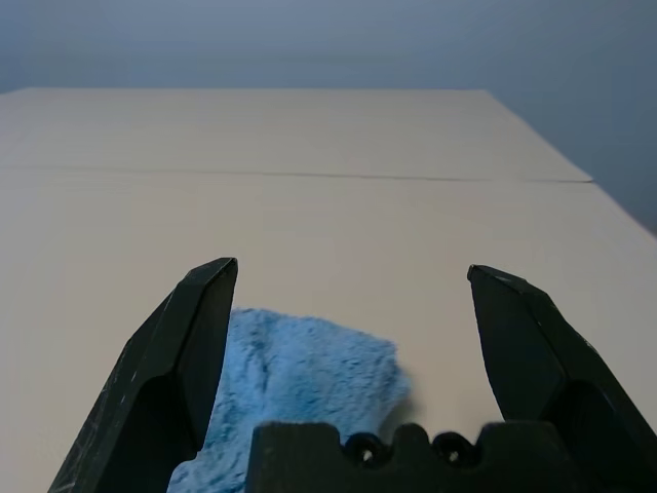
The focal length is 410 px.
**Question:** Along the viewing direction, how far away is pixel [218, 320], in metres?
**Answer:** Pixel [218, 320] sits about 0.102 m away.

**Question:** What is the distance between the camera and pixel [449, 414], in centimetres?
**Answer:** The camera is 17.7 cm from pixel [449, 414].

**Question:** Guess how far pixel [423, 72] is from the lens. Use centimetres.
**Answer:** Around 76.6 cm.

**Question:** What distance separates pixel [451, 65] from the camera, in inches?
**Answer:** Estimated at 29.8 in.

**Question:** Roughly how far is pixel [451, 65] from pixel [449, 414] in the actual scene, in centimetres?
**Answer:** roughly 73.8 cm

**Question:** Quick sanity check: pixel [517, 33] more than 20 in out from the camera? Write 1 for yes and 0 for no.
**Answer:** 1

